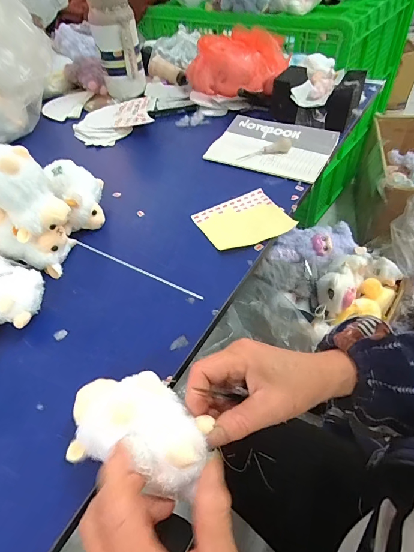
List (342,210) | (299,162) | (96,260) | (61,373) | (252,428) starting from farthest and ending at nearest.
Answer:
(342,210) → (299,162) → (96,260) → (61,373) → (252,428)

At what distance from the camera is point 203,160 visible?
59.9 centimetres

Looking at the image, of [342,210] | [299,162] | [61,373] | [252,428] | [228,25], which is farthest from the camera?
[342,210]

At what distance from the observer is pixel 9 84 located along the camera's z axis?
0.611 metres

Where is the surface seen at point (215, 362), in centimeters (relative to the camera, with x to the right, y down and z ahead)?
(0.6, 6.5, 25.3)

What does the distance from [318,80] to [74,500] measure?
77.2 cm

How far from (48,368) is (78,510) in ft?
0.437

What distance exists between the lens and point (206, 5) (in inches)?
36.04

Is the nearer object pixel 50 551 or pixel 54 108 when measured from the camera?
pixel 50 551

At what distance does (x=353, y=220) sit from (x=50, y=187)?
1106 millimetres

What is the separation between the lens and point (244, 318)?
71.9 centimetres

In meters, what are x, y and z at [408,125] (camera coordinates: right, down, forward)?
(0.734, -0.548, 1.238)

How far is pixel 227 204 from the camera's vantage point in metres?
0.504

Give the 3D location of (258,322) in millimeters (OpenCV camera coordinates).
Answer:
(110, 99, 720)

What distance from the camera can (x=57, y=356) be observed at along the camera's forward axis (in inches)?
14.00

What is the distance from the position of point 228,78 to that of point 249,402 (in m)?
0.675

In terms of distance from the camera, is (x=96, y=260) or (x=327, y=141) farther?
(x=327, y=141)

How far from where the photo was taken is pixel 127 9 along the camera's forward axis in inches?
26.84

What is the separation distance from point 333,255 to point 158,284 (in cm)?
52.6

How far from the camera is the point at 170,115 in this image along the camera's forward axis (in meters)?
0.716

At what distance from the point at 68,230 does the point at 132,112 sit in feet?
1.227

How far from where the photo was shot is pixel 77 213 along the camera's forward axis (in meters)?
0.451

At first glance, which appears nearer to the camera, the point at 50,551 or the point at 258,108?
the point at 50,551
